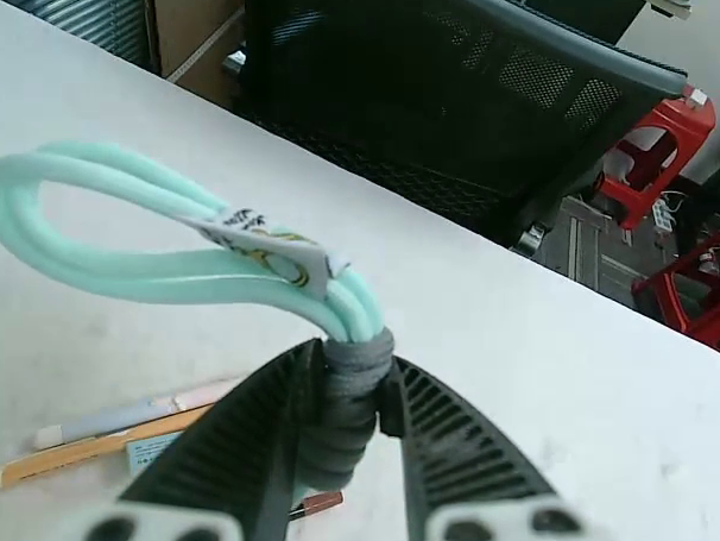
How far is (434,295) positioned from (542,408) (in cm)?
13.1

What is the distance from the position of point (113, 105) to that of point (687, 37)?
1976 millimetres

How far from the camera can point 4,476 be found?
0.30 meters

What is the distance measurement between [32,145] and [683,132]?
5.925 ft

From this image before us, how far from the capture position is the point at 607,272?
70.18 inches

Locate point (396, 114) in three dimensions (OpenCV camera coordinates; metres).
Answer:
(0.046, -0.198, 0.682)

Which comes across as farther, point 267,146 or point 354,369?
point 267,146

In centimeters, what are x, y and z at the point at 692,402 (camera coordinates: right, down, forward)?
(31.5, 12.5, 49.8)

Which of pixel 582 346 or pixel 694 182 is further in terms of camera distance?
pixel 694 182

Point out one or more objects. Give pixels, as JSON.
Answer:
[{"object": "small white tag", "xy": [267, 245]}, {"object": "pale sticker", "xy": [159, 446]}]

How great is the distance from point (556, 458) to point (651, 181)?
5.938ft

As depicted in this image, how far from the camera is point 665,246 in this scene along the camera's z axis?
6.539 ft

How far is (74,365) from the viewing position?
0.34 meters

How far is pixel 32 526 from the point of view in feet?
0.95

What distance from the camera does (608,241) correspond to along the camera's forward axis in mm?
1893

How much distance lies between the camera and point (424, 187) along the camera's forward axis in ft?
2.53

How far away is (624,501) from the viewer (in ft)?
1.36

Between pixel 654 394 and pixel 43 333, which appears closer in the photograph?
pixel 43 333
